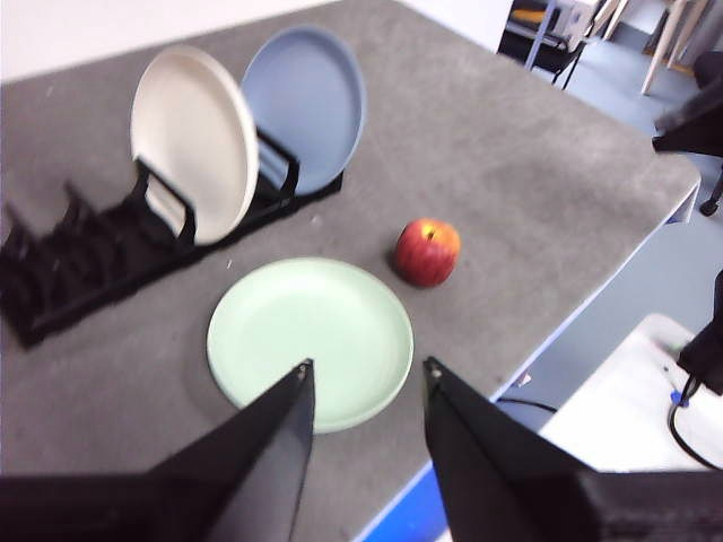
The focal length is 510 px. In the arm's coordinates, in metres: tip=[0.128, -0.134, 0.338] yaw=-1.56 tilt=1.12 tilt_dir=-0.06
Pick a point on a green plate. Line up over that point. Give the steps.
Green plate: at (320, 309)
Spot straight below the gripper: below the picture
Gap right in the picture ~ -0.008 m
Gap up in the picture ~ 0.273 m
Picture right, in the arm's axes = (cos(yaw), sin(yaw)) = (cos(-1.56), sin(-1.56)) = (0.011, -1.000)
Picture up, in the arm's axes = (-sin(yaw), cos(yaw)) = (1.000, 0.011)
Move = gap right * picture right + gap up * picture up = -0.008 * (0.011, -1.000) + 0.273 * (1.000, 0.011) = (0.273, 0.011) m
Target = tip + move = (0.128, -0.134) + (0.273, 0.011) = (0.401, -0.123) m
Length of the move = sqrt(0.273**2 + 0.011**2) = 0.273 m
Lined up to begin with (within 0.02 m)? 0.273 >= 0.02, so no
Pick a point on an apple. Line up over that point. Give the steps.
Apple: at (427, 245)
Spot straight below the gripper: below the picture
Gap right in the picture ~ 0.101 m
Gap up in the picture ~ 0.330 m
Picture right, in the arm's axes = (cos(yaw), sin(yaw)) = (cos(-1.56), sin(-1.56)) = (0.011, -1.000)
Picture up, in the arm's axes = (-sin(yaw), cos(yaw)) = (1.000, 0.011)
Move = gap right * picture right + gap up * picture up = 0.101 * (0.011, -1.000) + 0.330 * (1.000, 0.011) = (0.331, -0.097) m
Target = tip + move = (0.128, -0.134) + (0.331, -0.097) = (0.459, -0.231) m
Length of the move = sqrt(0.331**2 + (-0.097)**2) = 0.345 m
Lined up to begin with (within 0.02 m)? 0.345 >= 0.02, so no
